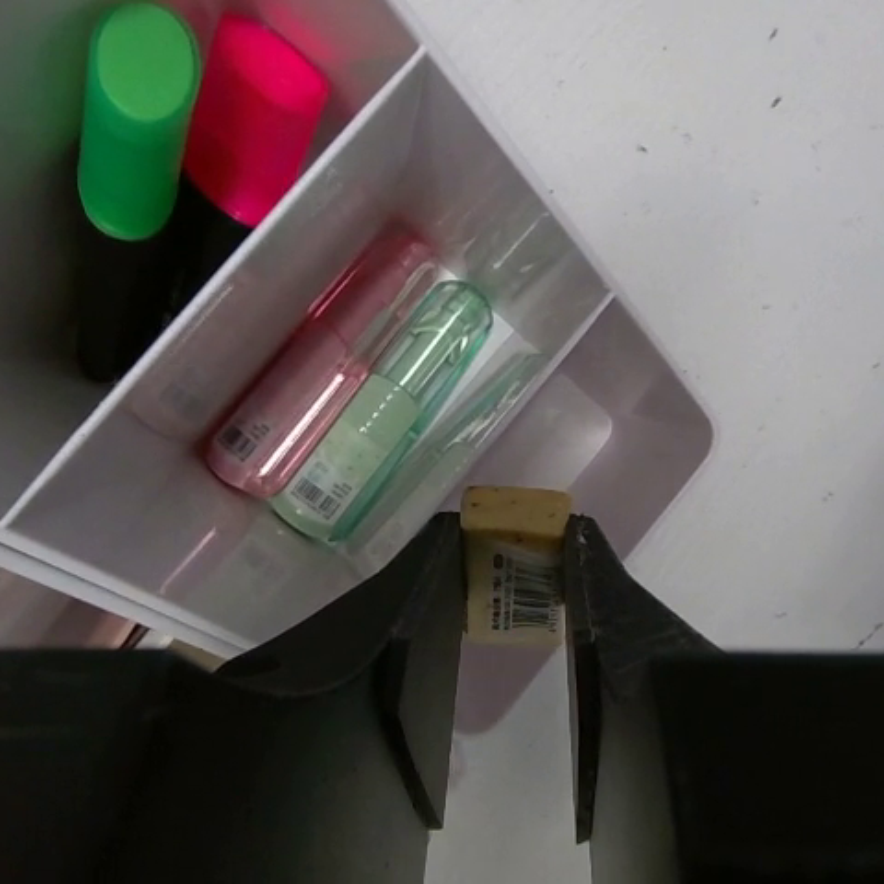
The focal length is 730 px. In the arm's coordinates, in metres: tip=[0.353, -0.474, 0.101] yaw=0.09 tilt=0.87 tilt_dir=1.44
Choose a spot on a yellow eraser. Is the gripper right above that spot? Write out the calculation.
Yellow eraser: at (512, 525)
Where the gripper would land: (516, 530)
Gap right in the picture ≈ -0.004 m
Gap up in the picture ≈ 0.002 m
Picture right, in the arm's axes = (cos(yaw), sin(yaw)) = (cos(0.09), sin(0.09)) = (0.996, 0.090)
Picture up, in the arm's axes = (-sin(yaw), cos(yaw)) = (-0.090, 0.996)
Move = gap right × picture right + gap up × picture up = -0.004 × (0.996, 0.090) + 0.002 × (-0.090, 0.996) = (-0.004, 0.002) m
Goal = tip + move = (0.353, -0.474) + (-0.004, 0.002) = (0.349, -0.472) m
Length of the move = √((-0.004)² + 0.002²) = 0.004 m
Lined up (within 0.02 m)? 0.004 < 0.02, so yes
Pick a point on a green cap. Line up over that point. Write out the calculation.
Green cap: at (144, 54)
Where the gripper would land: (516, 530)
Gap right in the picture ≈ -0.064 m
Gap up in the picture ≈ 0.080 m
Picture right, in the arm's axes = (cos(yaw), sin(yaw)) = (cos(0.09), sin(0.09)) = (0.996, 0.090)
Picture up, in the arm's axes = (-sin(yaw), cos(yaw)) = (-0.090, 0.996)
Move = gap right × picture right + gap up × picture up = -0.064 × (0.996, 0.090) + 0.080 × (-0.090, 0.996) = (-0.071, 0.074) m
Goal = tip + move = (0.353, -0.474) + (-0.071, 0.074) = (0.282, -0.400) m
Length of the move = √((-0.071)² + 0.074²) = 0.103 m
Lined up before the move (within 0.02 m)? 0.103 ≥ 0.02, so no
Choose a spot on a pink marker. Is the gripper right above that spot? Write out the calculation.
Pink marker: at (291, 406)
Where the gripper would land: (516, 530)
Gap right in the picture ≈ -0.049 m
Gap up in the picture ≈ 0.025 m
Picture right, in the arm's axes = (cos(yaw), sin(yaw)) = (cos(0.09), sin(0.09)) = (0.996, 0.090)
Picture up, in the arm's axes = (-sin(yaw), cos(yaw)) = (-0.090, 0.996)
Move = gap right × picture right + gap up × picture up = -0.049 × (0.996, 0.090) + 0.025 × (-0.090, 0.996) = (-0.051, 0.020) m
Goal = tip + move = (0.353, -0.474) + (-0.051, 0.020) = (0.302, -0.454) m
Length of the move = √((-0.051)² + 0.020²) = 0.055 m
Lined up (within 0.02 m)? 0.055 ≥ 0.02, so no
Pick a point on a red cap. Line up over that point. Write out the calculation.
Red cap: at (264, 96)
Where the gripper would land: (516, 530)
Gap right in the picture ≈ -0.049 m
Gap up in the picture ≈ 0.084 m
Picture right, in the arm's axes = (cos(yaw), sin(yaw)) = (cos(0.09), sin(0.09)) = (0.996, 0.090)
Picture up, in the arm's axes = (-sin(yaw), cos(yaw)) = (-0.090, 0.996)
Move = gap right × picture right + gap up × picture up = -0.049 × (0.996, 0.090) + 0.084 × (-0.090, 0.996) = (-0.056, 0.079) m
Goal = tip + move = (0.353, -0.474) + (-0.056, 0.079) = (0.297, -0.395) m
Length of the move = √((-0.056)² + 0.079²) = 0.097 m
Lined up before the move (within 0.02 m)? 0.097 ≥ 0.02, so no
